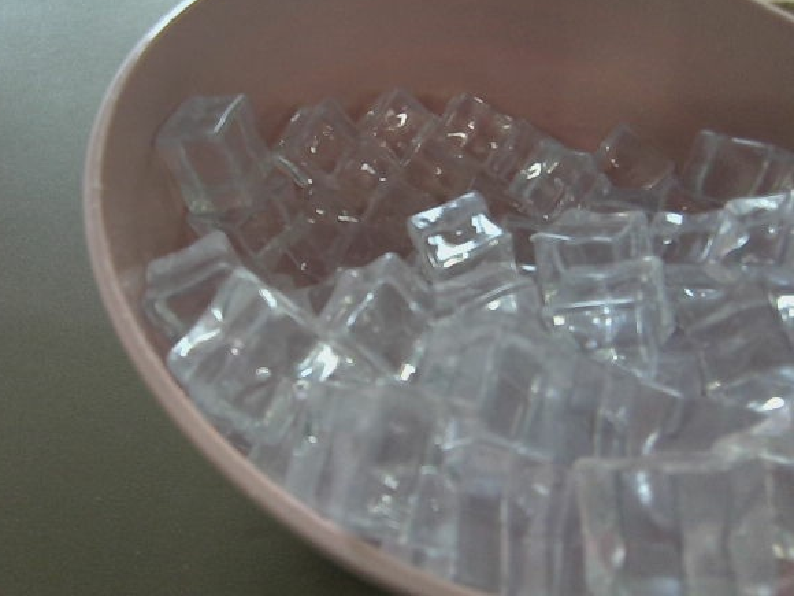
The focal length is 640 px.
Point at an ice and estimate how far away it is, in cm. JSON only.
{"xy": [171, 293], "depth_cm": 14.9}
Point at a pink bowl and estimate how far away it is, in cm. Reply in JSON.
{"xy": [582, 40], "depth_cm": 22.0}
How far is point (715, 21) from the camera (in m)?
0.200
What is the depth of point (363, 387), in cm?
12.9
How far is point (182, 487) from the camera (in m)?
0.186
